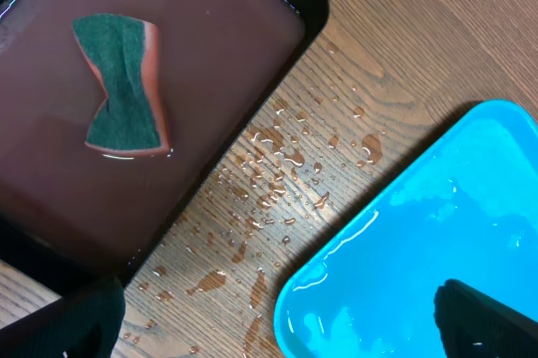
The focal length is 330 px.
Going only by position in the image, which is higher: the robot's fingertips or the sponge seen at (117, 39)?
the sponge seen at (117, 39)

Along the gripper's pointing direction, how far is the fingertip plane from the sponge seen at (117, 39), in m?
0.16 meters

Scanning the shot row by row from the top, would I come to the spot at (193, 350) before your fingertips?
no

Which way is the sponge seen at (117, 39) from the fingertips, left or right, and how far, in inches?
left 4 inches

